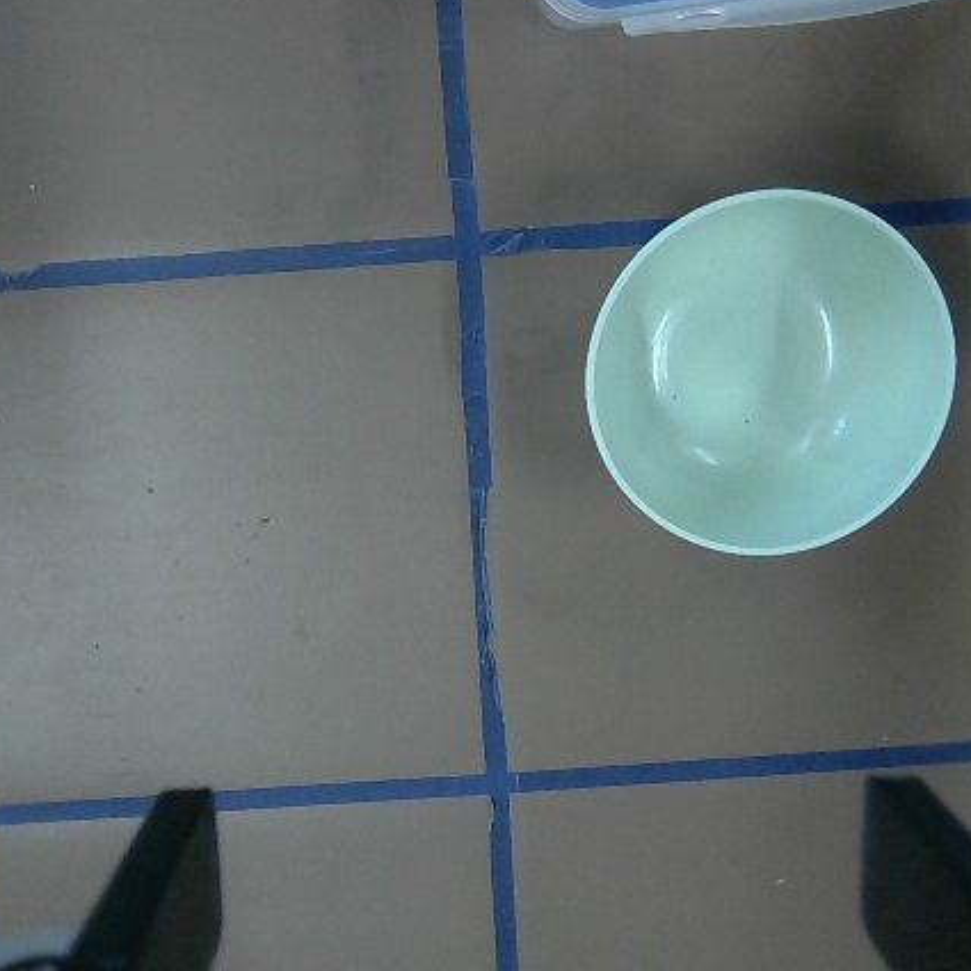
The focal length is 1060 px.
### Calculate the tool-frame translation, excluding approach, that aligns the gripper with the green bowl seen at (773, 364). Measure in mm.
Aligning the claw with the green bowl seen at (773, 364) in the gripper's frame takes 120 millimeters right and 50 millimeters up.

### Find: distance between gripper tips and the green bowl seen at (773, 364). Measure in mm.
The fingertips are 319 millimeters from the green bowl seen at (773, 364).

